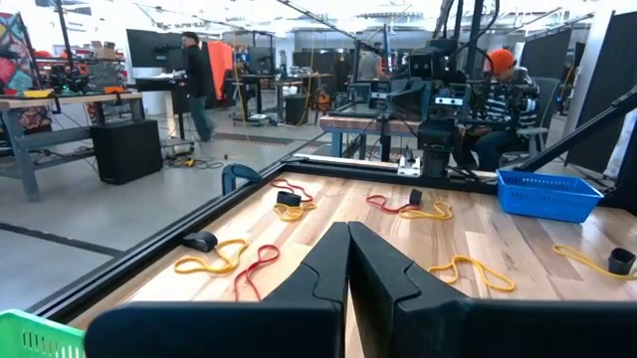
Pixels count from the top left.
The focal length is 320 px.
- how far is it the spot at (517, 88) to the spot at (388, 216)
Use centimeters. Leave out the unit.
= 123.2
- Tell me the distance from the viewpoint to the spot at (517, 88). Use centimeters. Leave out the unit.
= 142.9
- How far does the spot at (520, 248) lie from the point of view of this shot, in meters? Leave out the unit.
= 0.483
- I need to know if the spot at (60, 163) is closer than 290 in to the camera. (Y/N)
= Y
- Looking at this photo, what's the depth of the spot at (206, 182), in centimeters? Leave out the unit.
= 332.0
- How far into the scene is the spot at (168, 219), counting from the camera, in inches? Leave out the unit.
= 98.9
